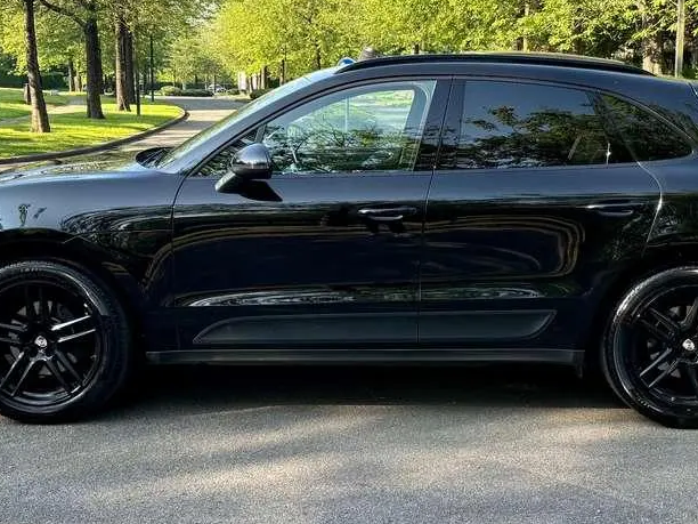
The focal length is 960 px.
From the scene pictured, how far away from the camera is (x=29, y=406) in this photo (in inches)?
180

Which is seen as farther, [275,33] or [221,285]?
[275,33]

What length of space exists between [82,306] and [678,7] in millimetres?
18495

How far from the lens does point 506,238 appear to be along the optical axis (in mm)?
4399

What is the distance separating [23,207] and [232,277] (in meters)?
1.04

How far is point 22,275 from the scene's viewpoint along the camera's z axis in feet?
14.8

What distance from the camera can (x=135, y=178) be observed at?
456 cm

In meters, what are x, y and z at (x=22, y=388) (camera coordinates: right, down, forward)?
(-1.54, 0.59, 4.61)

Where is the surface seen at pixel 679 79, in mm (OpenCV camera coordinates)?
(1647, -911, 4720)

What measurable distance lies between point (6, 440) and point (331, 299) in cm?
158

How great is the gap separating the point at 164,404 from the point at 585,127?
246 cm

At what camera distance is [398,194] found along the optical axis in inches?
174

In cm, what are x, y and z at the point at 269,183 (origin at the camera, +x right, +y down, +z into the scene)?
(-37, -37, 445)

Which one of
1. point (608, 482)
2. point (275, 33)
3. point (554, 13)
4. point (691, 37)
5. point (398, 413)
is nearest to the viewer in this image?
point (608, 482)

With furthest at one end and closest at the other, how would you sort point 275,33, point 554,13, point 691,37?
1. point 275,33
2. point 691,37
3. point 554,13

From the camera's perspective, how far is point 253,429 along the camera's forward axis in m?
4.47

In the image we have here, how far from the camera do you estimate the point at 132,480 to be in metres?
3.92

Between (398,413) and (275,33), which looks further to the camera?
(275,33)

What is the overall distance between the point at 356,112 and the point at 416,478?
1.71 meters

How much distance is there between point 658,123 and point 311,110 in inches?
65.1

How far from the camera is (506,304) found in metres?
4.46

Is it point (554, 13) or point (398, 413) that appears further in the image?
point (554, 13)

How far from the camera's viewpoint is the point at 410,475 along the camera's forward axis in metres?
3.94
